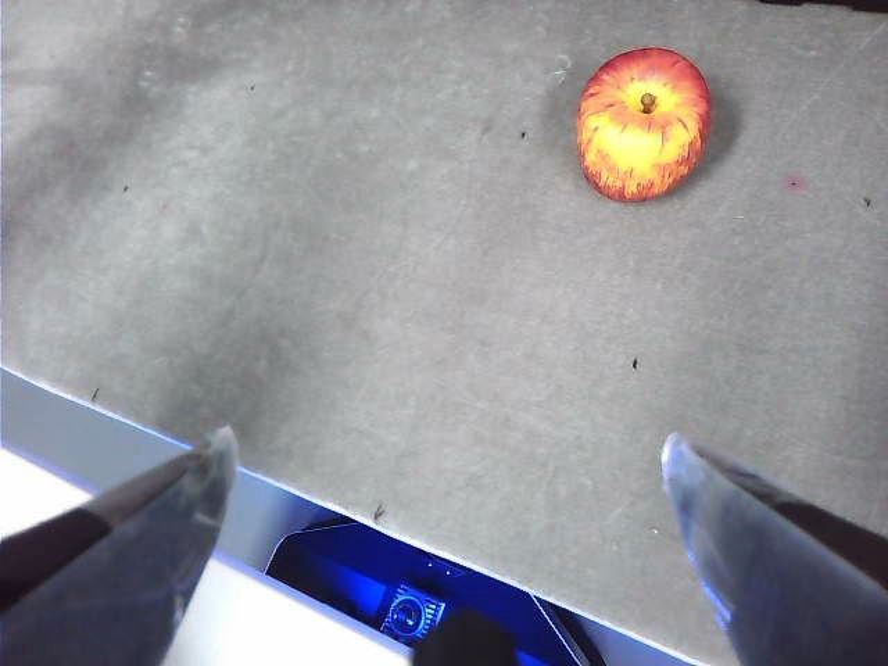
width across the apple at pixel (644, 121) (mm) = 64
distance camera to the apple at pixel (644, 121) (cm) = 30.9
